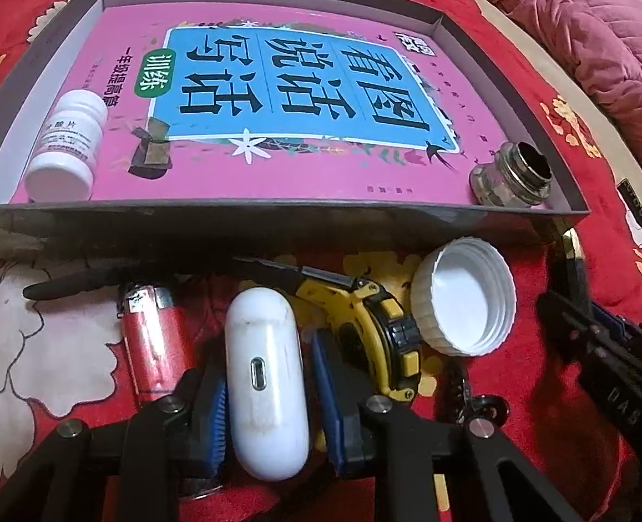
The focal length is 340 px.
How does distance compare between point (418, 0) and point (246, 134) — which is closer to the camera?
point (246, 134)

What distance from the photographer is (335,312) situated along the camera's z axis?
0.117m

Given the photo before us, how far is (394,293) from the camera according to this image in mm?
136

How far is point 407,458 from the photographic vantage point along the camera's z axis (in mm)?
63

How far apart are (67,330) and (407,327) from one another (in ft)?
0.372

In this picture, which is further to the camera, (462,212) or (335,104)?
(335,104)

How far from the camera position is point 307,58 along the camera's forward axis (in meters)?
0.183

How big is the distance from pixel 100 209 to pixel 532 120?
0.247m

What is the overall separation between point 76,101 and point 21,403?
115mm

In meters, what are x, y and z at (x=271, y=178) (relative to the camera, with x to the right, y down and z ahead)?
(-0.020, -0.034, 0.135)

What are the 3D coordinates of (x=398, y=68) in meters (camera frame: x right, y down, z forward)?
(0.059, -0.133, 0.208)

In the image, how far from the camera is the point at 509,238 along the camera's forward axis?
0.153 m

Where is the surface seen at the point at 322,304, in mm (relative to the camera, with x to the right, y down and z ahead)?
(1, 16, 121)

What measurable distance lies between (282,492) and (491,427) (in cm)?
7.0

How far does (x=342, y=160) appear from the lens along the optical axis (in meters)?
0.150

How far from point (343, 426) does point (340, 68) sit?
19.4 cm

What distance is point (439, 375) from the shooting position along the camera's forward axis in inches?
5.07

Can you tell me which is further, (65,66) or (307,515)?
(65,66)

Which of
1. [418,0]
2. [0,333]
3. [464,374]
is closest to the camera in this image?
[0,333]

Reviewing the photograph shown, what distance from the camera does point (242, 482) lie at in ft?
0.305

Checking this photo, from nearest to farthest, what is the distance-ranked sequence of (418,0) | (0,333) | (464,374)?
1. (0,333)
2. (464,374)
3. (418,0)

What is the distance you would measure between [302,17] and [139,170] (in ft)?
0.615

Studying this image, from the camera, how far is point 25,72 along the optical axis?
0.100 m
